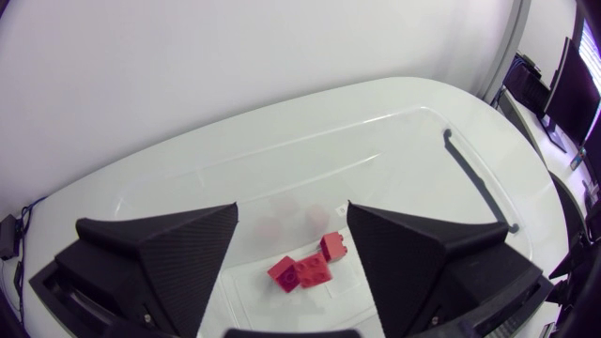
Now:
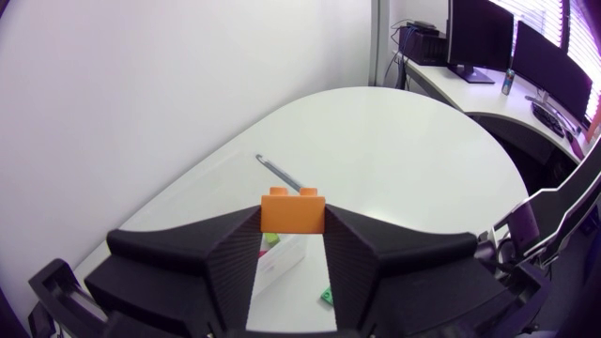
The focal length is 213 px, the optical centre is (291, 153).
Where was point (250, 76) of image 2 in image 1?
[379, 22]
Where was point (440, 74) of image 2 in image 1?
[529, 117]
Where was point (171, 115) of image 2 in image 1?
[270, 19]
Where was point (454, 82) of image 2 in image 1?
[538, 130]
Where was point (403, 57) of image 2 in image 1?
[502, 83]
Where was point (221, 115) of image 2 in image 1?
[331, 51]
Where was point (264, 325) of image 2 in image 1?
out of view
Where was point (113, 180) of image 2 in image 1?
[144, 84]
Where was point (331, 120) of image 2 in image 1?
[448, 116]
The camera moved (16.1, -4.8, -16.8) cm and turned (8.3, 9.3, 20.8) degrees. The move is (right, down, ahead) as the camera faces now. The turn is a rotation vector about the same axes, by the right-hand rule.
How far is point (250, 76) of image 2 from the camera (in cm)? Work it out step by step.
In image 1: (379, 22)
Lens distortion: too large to triangulate
Estimated depth ≈ 65.0 cm
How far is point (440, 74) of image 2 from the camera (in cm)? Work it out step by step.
In image 1: (529, 117)
Lens distortion: too large to triangulate
Estimated depth ≈ 94.1 cm
